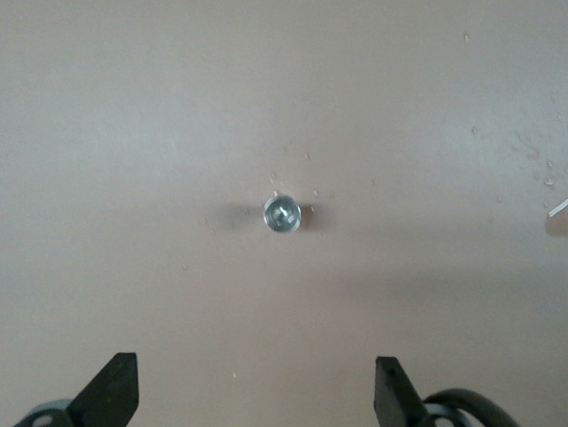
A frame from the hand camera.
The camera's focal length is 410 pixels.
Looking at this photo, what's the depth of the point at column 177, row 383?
27 inches

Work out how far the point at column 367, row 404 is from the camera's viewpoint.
27 inches

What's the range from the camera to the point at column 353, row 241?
26 inches

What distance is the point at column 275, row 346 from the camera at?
26 inches

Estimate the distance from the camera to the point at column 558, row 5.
24 inches

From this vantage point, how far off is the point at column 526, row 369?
26 inches

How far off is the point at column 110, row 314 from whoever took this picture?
26 inches

